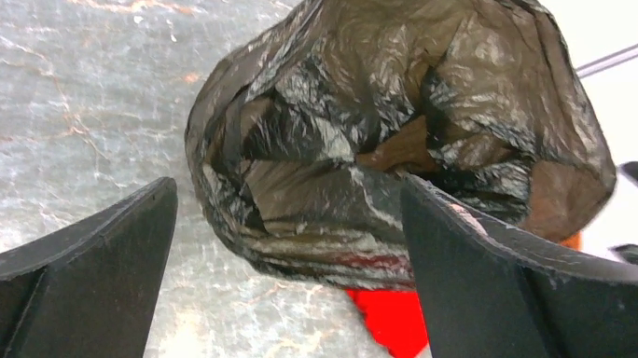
| tool tip to the trash bag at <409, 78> along axis (centimeters) | 15.6 |
| the trash bag lateral offset from jaws (centimeters; use signs: + is right) | +9.7 |
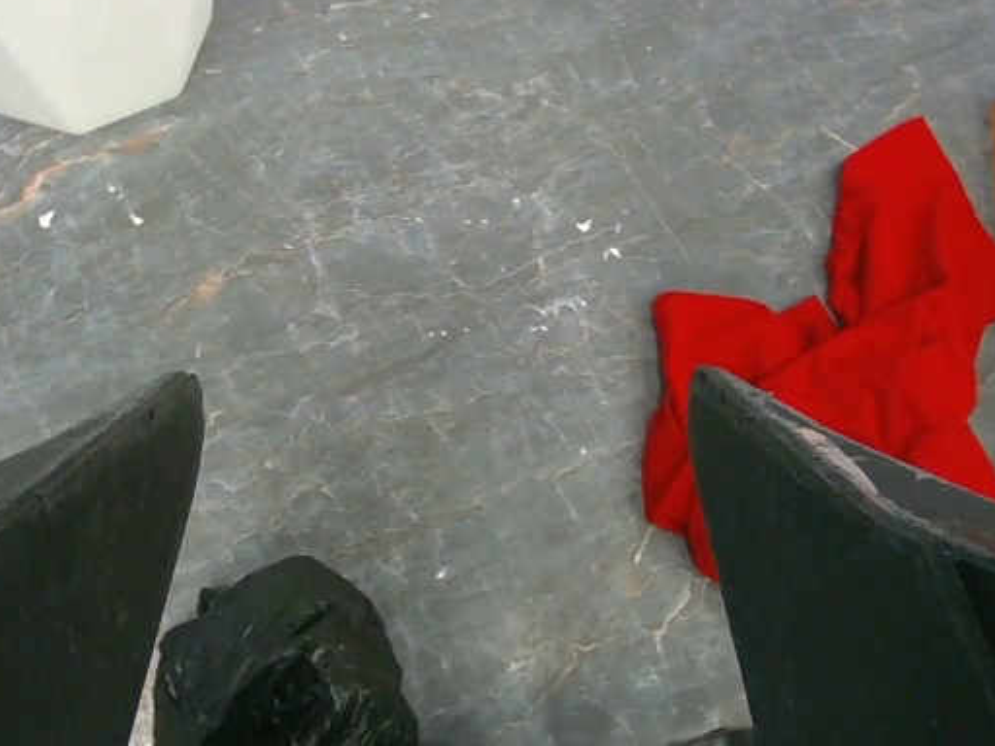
| tool tip to the trash bag at <282, 673> along axis (centimeters) | 0.8 |
| the trash bag at <282, 673> lateral offset from jaws (centimeters; use signs: + is right) | -6.3 |
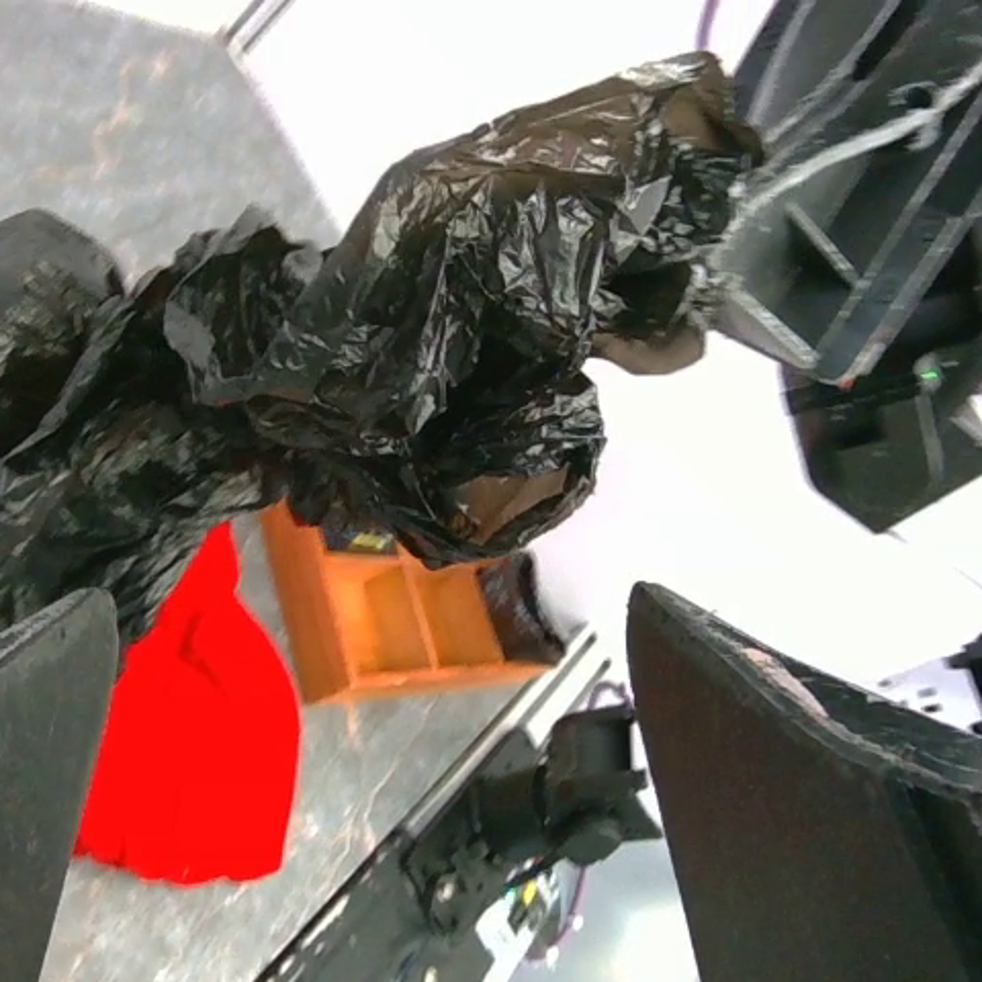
| tool tip to the trash bag at <84, 414> along axis (centimeters) | 7.0 |
| the trash bag at <84, 414> lateral offset from jaws (centimeters; positive means right) | -6.8 |
